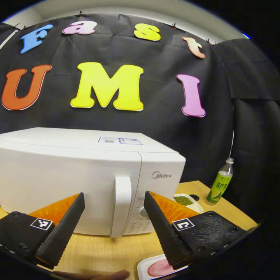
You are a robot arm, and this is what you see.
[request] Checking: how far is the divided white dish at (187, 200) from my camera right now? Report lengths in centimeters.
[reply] about 39.7 cm
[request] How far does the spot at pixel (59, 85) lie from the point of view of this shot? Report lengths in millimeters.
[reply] about 463 mm
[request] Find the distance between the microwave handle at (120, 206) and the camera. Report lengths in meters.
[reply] about 0.142 m
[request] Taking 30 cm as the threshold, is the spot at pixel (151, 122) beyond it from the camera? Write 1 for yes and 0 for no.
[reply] 1
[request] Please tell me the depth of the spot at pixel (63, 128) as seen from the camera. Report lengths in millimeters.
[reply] about 496 mm
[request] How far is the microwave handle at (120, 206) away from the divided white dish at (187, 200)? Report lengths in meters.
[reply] about 0.365 m
